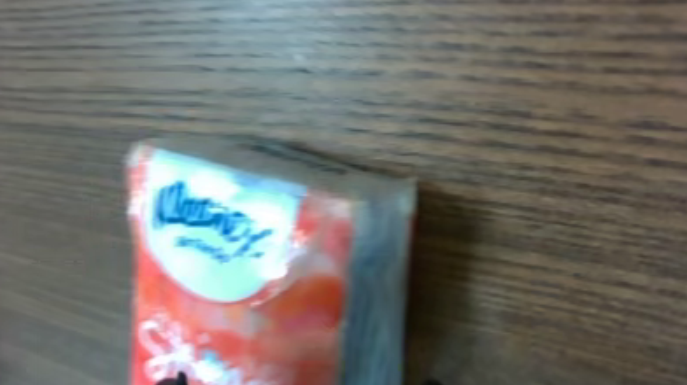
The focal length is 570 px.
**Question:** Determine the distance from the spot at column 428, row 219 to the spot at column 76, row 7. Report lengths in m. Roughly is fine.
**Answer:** 0.11 meters

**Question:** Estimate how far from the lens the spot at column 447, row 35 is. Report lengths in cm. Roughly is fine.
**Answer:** 11 centimeters

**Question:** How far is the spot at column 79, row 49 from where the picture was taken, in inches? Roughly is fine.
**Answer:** 6 inches

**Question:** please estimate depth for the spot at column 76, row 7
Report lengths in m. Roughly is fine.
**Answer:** 0.15 meters

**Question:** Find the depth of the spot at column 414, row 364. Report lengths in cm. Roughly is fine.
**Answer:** 12 centimeters

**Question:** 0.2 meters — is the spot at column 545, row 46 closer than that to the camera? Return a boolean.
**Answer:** True

